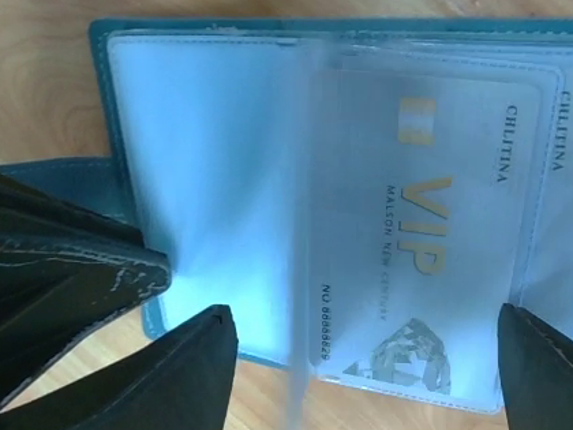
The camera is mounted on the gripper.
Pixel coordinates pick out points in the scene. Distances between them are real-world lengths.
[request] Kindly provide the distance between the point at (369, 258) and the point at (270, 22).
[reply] roughly 6.7 cm
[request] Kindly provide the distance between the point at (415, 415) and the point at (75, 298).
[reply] roughly 10.4 cm
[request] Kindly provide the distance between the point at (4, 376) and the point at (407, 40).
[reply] roughly 13.1 cm
